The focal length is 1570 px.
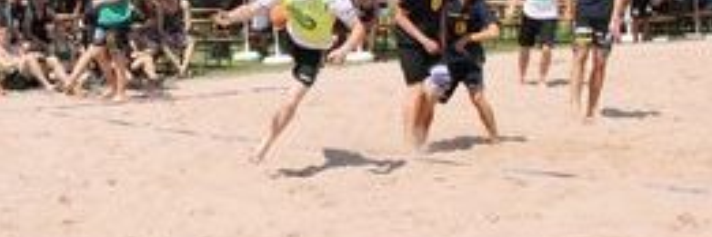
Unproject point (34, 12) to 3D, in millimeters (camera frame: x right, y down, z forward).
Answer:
(-3480, -1150, 16706)

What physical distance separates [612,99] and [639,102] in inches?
11.8

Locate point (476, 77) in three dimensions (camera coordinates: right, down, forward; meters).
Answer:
(0.71, -0.24, 9.44)

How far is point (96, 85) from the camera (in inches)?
587

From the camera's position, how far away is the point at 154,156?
932 centimetres

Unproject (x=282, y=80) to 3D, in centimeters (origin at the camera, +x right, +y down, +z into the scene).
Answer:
(-73, -38, 1546)

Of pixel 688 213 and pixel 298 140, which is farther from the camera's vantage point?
pixel 298 140

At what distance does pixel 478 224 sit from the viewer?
6907 millimetres

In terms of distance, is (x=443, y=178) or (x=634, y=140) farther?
(x=634, y=140)

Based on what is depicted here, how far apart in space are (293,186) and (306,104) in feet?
14.4

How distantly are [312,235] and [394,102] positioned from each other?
5710 mm

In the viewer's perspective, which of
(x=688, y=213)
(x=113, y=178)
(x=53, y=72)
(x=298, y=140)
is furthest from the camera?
(x=53, y=72)

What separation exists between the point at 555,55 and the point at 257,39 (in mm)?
3762

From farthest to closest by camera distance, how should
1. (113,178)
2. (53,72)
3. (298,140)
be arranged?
(53,72), (298,140), (113,178)

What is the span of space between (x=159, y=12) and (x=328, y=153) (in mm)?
7847

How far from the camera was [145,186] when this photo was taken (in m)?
8.16

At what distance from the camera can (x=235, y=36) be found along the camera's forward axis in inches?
818

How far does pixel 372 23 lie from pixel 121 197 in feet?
38.9

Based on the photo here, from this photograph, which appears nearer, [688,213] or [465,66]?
[688,213]

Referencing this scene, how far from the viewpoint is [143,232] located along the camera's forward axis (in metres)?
6.93

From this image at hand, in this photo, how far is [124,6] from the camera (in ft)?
42.2

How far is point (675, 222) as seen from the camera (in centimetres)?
686

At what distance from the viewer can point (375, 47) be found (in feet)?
65.7
